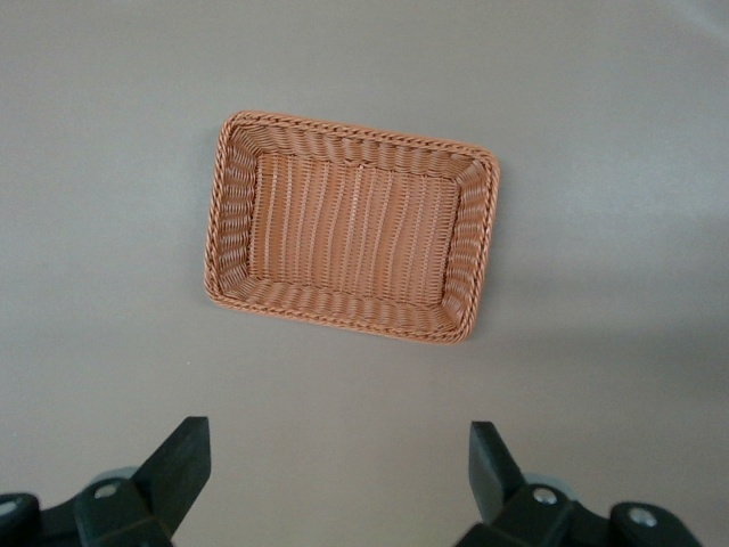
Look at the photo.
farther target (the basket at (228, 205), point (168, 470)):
The basket at (228, 205)
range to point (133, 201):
24 in
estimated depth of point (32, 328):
25 in
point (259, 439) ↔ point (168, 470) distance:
22 in
